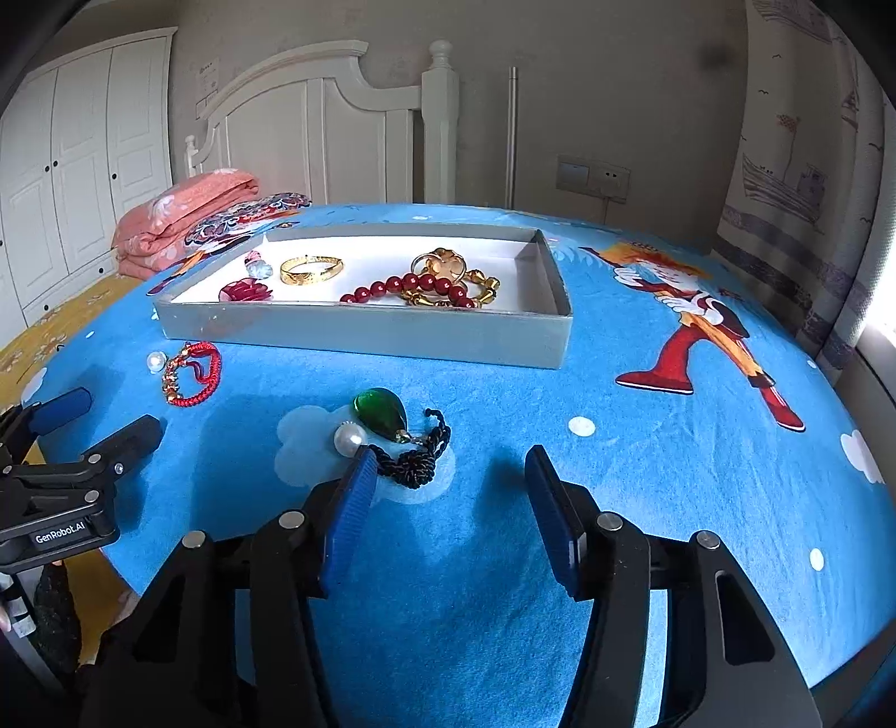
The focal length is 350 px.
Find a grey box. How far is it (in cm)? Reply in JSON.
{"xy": [468, 335], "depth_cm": 17.1}
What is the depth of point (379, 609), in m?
0.085
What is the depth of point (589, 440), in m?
0.140
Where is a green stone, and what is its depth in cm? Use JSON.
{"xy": [378, 407], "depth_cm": 14.6}
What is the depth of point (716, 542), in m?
0.058
